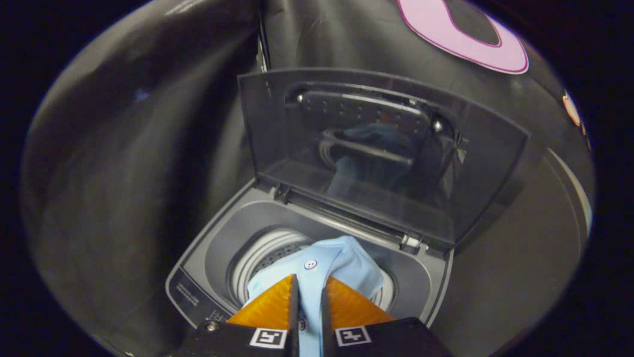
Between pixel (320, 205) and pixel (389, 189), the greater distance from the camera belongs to pixel (320, 205).
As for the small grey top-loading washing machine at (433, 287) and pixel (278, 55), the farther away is pixel (278, 55).
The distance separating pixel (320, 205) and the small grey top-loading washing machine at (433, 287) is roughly 0.21 metres.
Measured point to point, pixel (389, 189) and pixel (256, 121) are 0.20 metres apart.
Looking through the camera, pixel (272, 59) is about 0.33 metres away.
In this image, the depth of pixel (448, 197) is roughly 0.19 metres.
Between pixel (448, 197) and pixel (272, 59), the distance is 0.42 metres.
